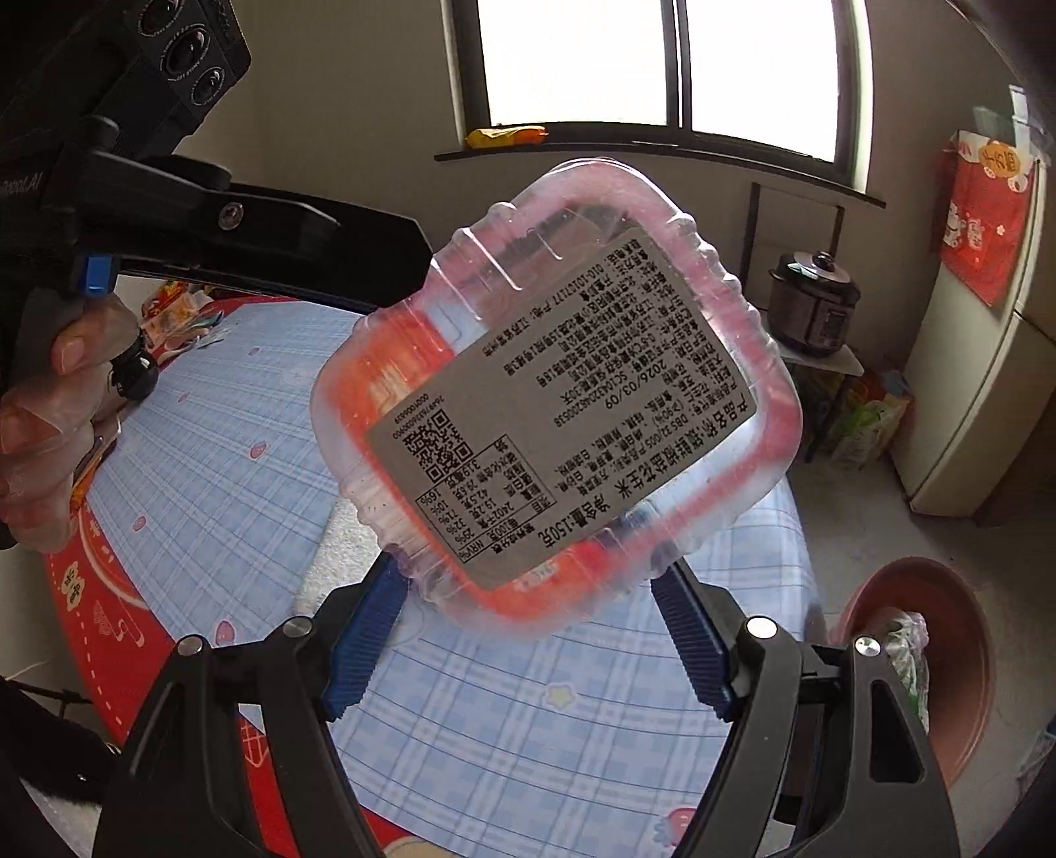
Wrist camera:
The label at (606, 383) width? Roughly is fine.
5cm.
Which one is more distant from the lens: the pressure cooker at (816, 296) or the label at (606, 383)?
The pressure cooker.
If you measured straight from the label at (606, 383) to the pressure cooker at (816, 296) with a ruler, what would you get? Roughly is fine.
112cm.
